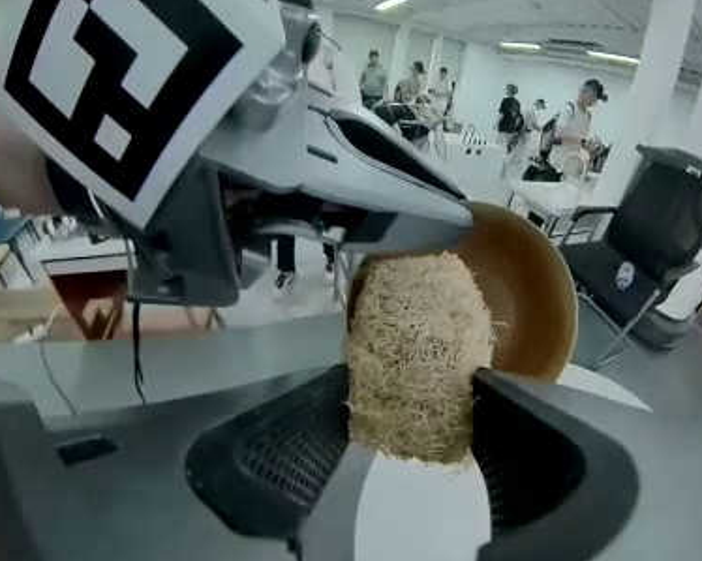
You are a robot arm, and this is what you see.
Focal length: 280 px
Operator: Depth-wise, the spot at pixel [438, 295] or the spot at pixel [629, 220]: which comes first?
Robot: the spot at pixel [438, 295]
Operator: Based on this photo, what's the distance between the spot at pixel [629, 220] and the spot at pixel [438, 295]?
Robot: about 162.2 centimetres
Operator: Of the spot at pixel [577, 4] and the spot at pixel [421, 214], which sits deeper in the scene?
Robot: the spot at pixel [577, 4]
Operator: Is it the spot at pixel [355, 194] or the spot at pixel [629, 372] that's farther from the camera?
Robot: the spot at pixel [629, 372]
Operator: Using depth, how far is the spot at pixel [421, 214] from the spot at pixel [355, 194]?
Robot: about 3.1 centimetres
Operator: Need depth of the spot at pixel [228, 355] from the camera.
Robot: about 125.5 centimetres
